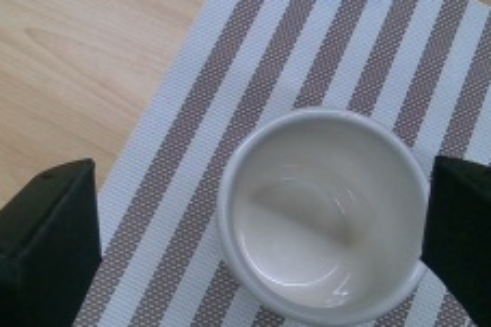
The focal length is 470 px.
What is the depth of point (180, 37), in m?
0.222
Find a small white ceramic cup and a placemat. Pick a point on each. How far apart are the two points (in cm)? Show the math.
Small white ceramic cup: pixel (323, 185), depth ≈ 19.8 cm
Placemat: pixel (329, 31), depth ≈ 22.4 cm
Offset across the image ≈ 7.2 cm
Depth offset = 22.4 - 19.8 = 2.6 cm
Total distance = √(offset across the image² + depth offset²) = √(7.2² + 2.6²) = 7.7 cm
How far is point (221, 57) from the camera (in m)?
0.220
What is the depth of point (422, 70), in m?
0.220
